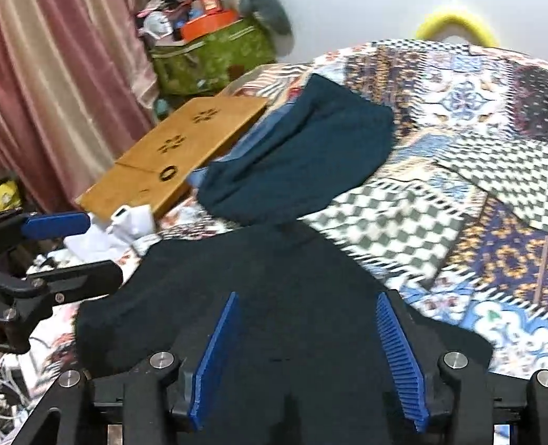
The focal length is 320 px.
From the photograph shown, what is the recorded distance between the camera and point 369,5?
3.997 feet

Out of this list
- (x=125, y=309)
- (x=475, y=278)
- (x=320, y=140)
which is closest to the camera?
(x=475, y=278)

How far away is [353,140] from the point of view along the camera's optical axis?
522 mm

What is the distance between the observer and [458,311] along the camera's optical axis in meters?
0.261

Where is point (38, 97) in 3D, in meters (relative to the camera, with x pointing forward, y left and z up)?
(1.207, 1.180, 0.601)

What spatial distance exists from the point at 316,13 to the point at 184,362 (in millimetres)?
1732

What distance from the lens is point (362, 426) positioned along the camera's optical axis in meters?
0.178

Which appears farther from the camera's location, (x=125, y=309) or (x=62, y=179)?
(x=62, y=179)

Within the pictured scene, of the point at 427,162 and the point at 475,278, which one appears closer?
the point at 475,278

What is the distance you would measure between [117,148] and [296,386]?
1.710 m

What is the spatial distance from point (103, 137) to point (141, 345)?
5.213 feet

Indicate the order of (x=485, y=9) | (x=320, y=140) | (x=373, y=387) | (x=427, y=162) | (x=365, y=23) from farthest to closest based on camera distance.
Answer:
(x=365, y=23)
(x=485, y=9)
(x=320, y=140)
(x=427, y=162)
(x=373, y=387)

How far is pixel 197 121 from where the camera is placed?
0.871m

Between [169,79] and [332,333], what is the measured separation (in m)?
1.829

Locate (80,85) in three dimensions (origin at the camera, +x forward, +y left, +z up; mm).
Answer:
(1363, 1020, 696)

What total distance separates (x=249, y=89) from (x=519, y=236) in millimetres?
896

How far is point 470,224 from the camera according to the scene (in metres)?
0.308

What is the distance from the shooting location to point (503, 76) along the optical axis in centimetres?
48.7

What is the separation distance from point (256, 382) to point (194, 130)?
0.745 metres

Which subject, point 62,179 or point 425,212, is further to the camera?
point 62,179

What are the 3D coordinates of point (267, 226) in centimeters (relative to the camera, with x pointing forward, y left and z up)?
(35.2, 0.7, -0.5)

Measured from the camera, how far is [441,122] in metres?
0.533

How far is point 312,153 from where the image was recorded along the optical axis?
20.48 inches
